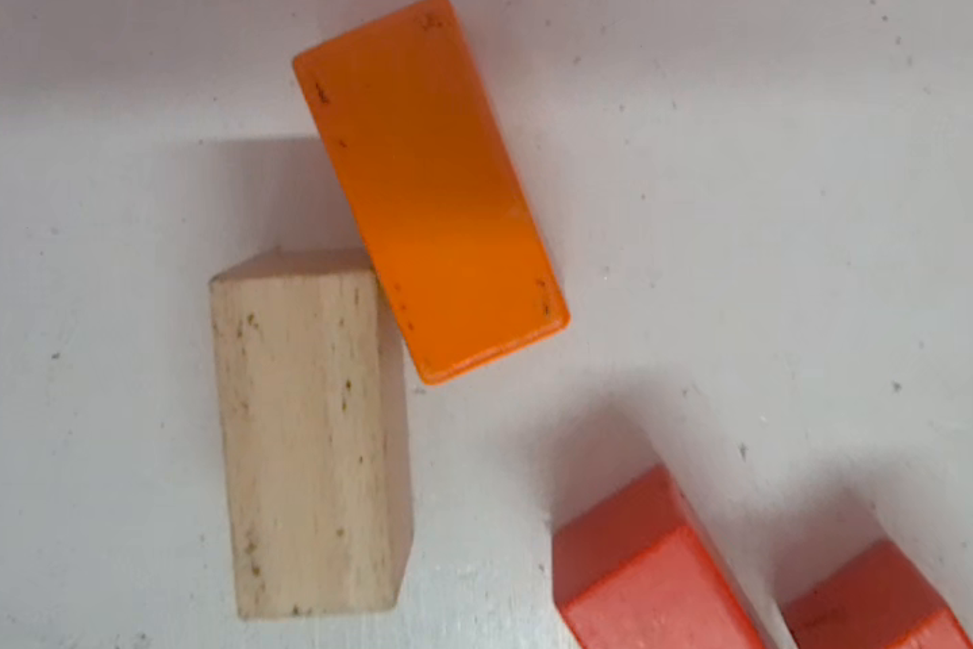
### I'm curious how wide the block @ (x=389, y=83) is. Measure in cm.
Approx. 2.8cm

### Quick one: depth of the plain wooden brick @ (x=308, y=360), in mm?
Approx. 159mm

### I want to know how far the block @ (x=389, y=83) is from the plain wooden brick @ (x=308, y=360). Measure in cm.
Approx. 4.7cm

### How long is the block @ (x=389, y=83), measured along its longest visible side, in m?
Approx. 0.059m

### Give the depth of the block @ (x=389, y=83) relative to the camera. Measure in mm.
Approx. 155mm

